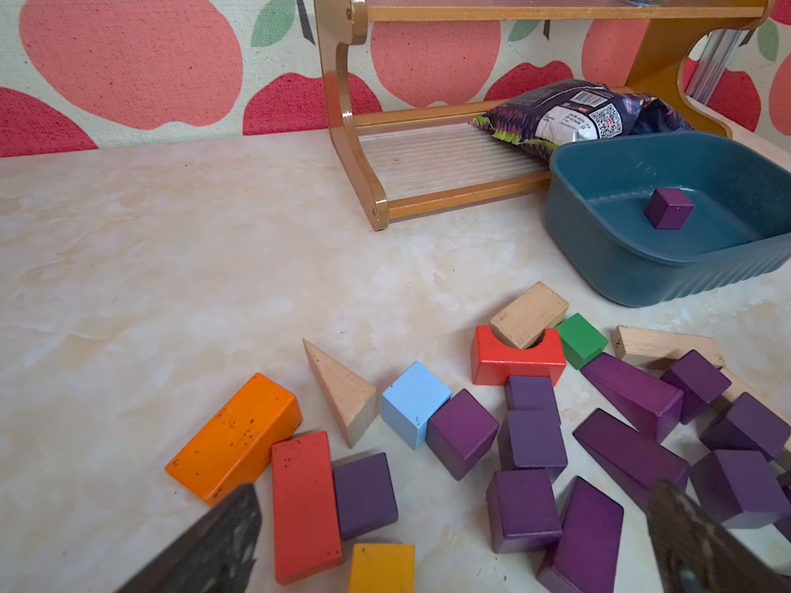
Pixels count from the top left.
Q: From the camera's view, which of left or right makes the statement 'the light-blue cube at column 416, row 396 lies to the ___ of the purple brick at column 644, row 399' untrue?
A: right
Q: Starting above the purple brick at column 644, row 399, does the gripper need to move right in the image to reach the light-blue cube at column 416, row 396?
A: no
